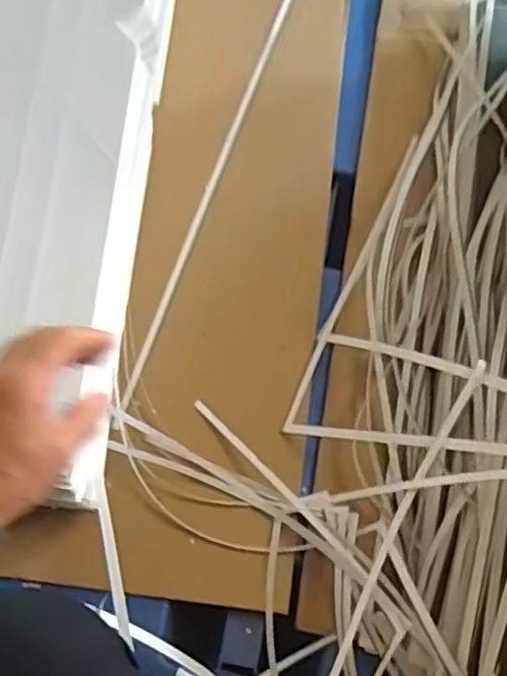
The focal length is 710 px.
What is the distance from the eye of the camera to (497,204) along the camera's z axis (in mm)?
746

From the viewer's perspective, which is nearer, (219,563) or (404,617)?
(404,617)

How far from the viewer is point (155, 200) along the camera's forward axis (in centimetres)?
78.6

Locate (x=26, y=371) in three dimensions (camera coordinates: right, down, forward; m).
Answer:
(-0.123, 0.019, 0.375)

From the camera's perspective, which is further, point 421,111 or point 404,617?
point 421,111

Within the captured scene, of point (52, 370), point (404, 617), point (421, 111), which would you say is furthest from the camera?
point (421, 111)

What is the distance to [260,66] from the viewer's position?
2.868 feet

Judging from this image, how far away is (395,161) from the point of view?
32.92 inches

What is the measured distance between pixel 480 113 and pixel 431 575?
0.48m

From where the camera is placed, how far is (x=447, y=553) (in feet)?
2.04

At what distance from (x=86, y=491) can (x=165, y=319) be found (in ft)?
0.74

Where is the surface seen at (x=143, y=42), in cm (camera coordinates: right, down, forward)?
(-10.7, -26.0, 72.2)

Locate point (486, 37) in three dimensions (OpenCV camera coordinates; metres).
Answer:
(0.236, -0.299, 0.875)

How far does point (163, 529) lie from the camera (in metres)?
0.64

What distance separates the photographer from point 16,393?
369 millimetres

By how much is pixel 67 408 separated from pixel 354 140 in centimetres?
57.7

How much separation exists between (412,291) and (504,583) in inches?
12.50

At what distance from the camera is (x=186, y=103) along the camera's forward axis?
33.44 inches

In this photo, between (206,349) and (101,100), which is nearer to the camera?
(101,100)

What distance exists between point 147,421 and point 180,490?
0.258 ft

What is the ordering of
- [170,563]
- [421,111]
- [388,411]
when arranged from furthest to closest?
[421,111]
[388,411]
[170,563]

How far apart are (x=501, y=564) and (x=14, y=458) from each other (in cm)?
40.0

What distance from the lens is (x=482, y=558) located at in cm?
57.6
